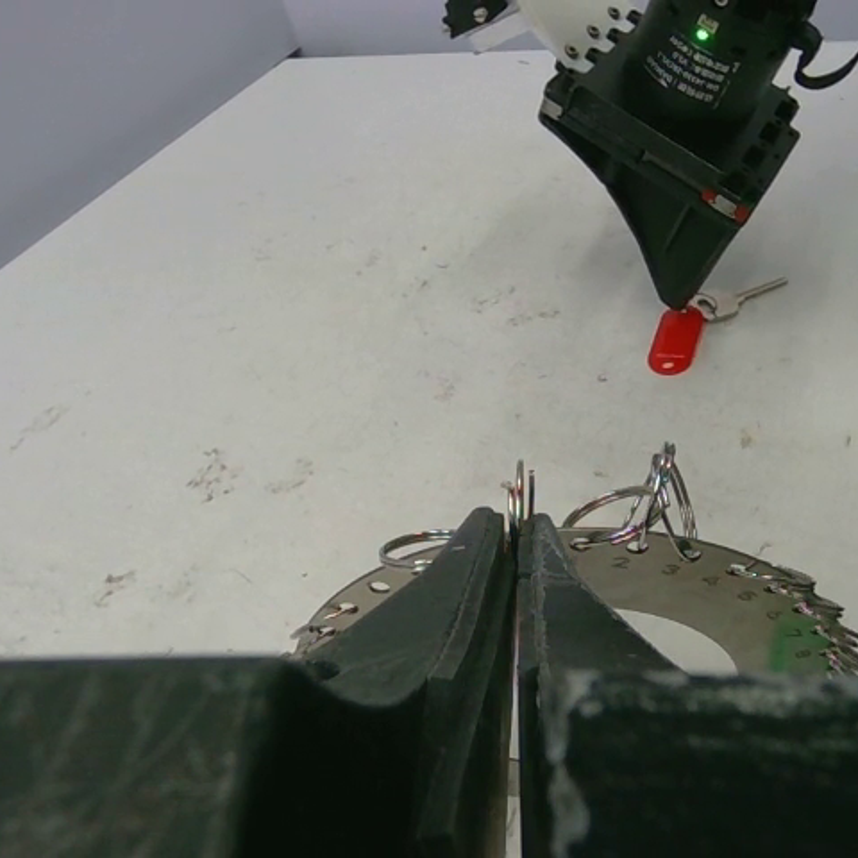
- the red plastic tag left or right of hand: right
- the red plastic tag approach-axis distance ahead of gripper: 211 mm
